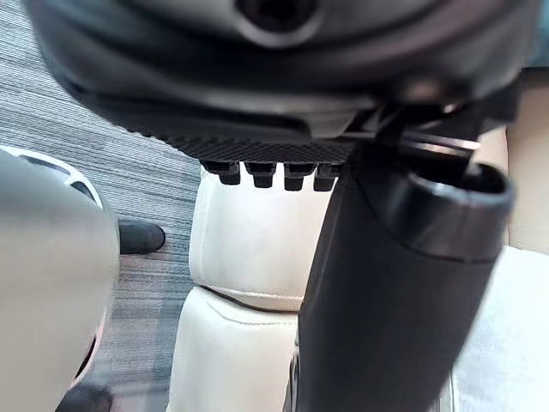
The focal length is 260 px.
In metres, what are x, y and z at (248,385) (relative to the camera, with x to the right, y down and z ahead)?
(-0.042, 0.190, 0.293)

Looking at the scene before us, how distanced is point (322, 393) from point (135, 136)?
654mm

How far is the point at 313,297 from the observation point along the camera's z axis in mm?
73

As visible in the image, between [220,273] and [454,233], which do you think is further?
[220,273]

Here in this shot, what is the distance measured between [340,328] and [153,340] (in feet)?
2.178

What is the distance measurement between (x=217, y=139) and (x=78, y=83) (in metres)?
0.028

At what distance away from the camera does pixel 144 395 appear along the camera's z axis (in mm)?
576

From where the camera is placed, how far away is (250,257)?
30.3 centimetres

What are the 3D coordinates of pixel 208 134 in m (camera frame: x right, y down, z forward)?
(-0.018, -0.020, 0.060)

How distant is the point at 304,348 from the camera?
7.5 centimetres

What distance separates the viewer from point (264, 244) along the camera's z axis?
1.012ft

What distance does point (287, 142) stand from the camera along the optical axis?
0.062m

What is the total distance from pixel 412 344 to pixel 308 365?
32 millimetres

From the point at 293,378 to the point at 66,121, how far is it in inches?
26.08

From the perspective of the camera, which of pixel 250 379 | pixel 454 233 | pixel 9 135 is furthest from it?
pixel 9 135

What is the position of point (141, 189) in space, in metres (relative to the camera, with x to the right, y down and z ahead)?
(-0.324, -0.069, 0.576)

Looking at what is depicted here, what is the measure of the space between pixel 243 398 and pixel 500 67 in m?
0.347

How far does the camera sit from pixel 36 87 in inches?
19.19

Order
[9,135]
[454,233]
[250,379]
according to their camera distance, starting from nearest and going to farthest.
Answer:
[454,233] → [250,379] → [9,135]

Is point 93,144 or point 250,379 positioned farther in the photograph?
point 93,144

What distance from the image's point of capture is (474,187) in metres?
0.052

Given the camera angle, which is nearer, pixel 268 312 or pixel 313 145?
pixel 313 145

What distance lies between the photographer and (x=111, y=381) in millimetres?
540
